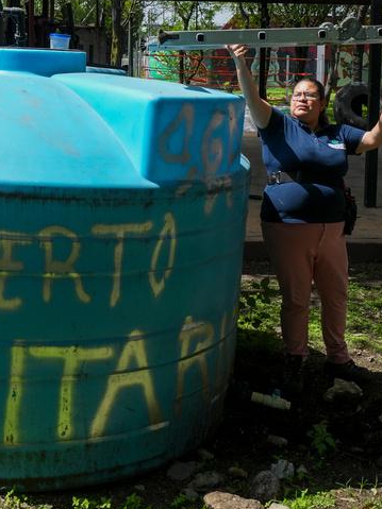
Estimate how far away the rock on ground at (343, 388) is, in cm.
486.7
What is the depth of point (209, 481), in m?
3.89
